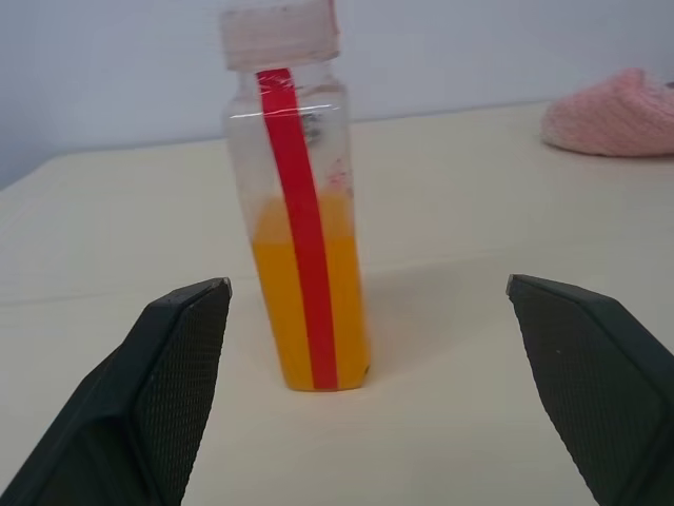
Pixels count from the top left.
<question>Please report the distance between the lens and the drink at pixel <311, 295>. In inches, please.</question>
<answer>6.7 inches</answer>
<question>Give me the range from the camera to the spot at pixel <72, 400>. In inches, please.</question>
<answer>2.4 inches</answer>
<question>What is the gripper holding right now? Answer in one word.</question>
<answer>Nothing</answer>
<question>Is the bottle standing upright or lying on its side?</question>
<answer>Standing upright</answer>
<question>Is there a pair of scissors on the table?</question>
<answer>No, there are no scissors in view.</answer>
